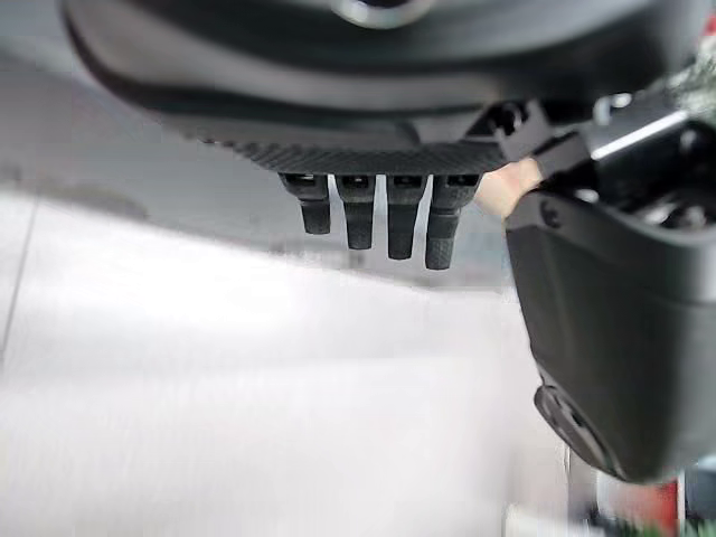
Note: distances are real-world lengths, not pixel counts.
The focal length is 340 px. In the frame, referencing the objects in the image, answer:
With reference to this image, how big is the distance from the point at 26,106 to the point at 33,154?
3.86 inches

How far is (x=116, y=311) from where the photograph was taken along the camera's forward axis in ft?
1.681

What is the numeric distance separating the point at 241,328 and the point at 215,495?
0.992 ft

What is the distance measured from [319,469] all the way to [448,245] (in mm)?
820

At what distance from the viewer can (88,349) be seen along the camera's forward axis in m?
0.485

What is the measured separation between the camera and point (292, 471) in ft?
2.437

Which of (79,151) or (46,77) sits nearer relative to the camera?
(46,77)

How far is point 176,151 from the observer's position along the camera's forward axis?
26.4 centimetres

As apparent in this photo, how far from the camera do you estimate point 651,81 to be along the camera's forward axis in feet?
0.160

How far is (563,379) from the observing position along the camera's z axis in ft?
0.266

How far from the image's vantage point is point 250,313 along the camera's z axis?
0.677m

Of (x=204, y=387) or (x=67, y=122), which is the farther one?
(x=204, y=387)

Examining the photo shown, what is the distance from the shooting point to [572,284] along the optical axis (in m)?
0.065

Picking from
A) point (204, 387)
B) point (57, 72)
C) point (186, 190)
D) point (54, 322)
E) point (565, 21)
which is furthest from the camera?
point (204, 387)

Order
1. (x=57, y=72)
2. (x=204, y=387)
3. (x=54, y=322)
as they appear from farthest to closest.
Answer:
(x=204, y=387)
(x=54, y=322)
(x=57, y=72)

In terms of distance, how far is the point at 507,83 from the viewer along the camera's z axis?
0.049m

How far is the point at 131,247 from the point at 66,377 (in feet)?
0.660

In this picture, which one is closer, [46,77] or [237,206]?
[46,77]

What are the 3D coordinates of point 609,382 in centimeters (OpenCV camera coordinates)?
(4.7, 2.1, 6.8)

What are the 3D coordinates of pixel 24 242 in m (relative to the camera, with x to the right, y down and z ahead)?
(-0.454, -0.043, 0.435)

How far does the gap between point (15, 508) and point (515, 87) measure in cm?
68.5

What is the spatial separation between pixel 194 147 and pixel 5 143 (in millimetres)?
156

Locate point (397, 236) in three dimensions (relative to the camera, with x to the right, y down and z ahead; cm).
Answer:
(1.0, -1.8, 15.0)
